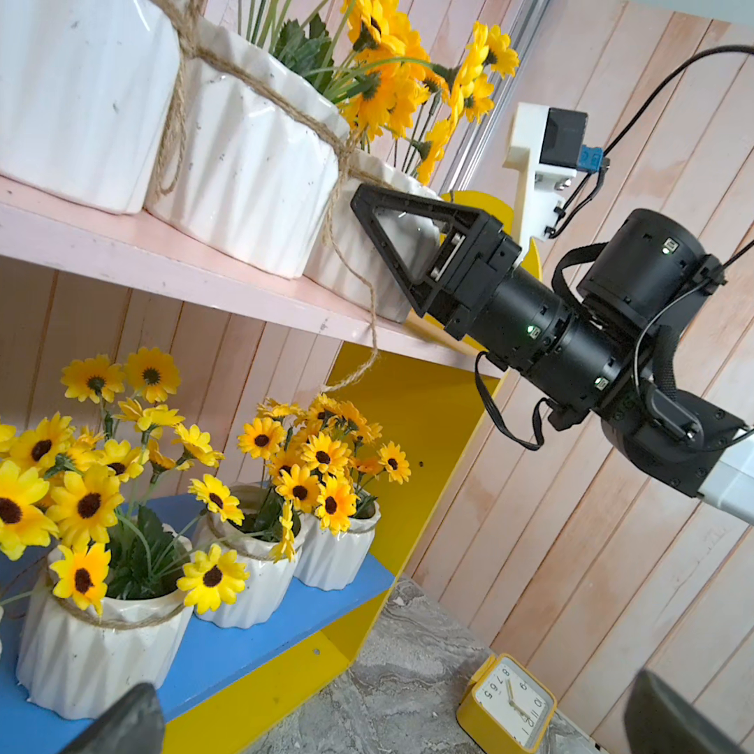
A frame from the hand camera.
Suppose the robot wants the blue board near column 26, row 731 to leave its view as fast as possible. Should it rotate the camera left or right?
Right
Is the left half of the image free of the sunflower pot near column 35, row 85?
No
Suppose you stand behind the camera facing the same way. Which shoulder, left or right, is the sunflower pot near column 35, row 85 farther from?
Right
